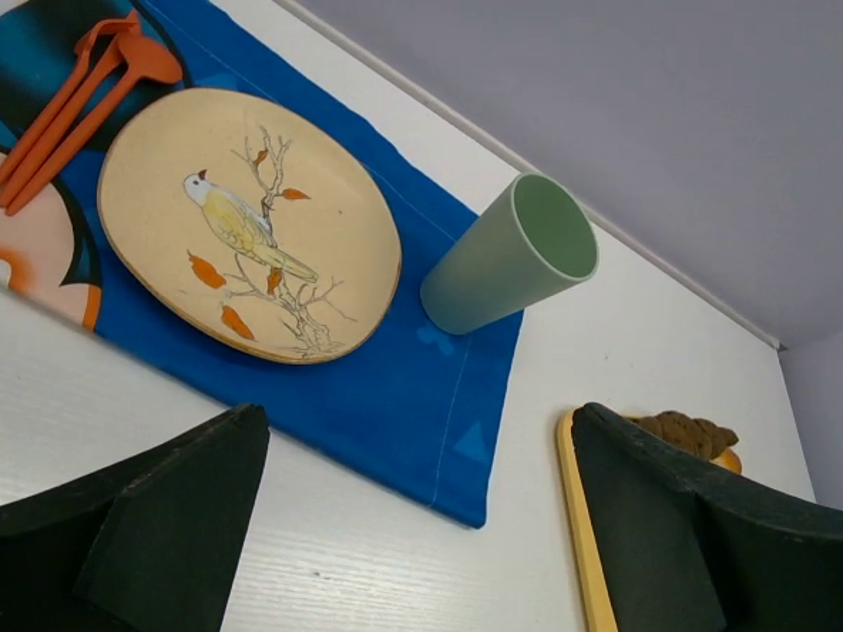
Distance of the bird plate at (x=239, y=212) from the lens? Somewhere near 37.0 cm.
The bird plate at (x=239, y=212) sits on which side of the fingers, left or right? Left for the bird plate at (x=239, y=212).
